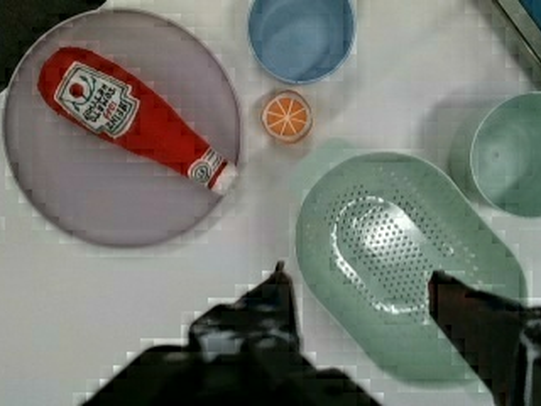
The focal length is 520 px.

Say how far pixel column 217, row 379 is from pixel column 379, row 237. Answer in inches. ~18.2 inches
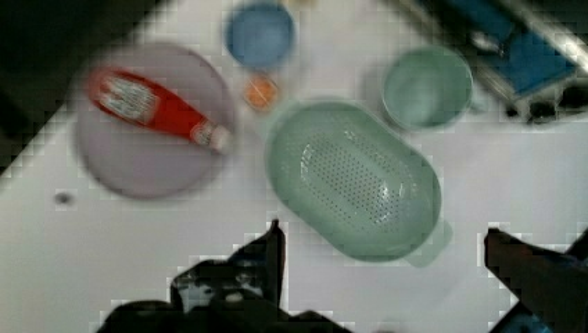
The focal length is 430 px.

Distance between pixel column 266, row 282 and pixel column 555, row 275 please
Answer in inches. ~3.4 inches
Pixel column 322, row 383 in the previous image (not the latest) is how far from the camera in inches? ~3.4 inches
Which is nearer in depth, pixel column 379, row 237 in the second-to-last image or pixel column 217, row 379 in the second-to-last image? pixel column 217, row 379 in the second-to-last image
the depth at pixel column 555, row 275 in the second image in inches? ~5.0 inches
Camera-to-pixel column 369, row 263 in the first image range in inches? ~21.7 inches
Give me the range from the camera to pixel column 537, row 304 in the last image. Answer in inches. ~5.4 inches
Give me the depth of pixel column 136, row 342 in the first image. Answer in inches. ~22.4 inches
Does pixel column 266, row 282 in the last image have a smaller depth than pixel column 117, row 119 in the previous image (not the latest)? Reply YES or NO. YES
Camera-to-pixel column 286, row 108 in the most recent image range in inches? ~25.3 inches
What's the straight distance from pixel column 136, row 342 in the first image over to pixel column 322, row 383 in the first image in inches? ~20.4 inches
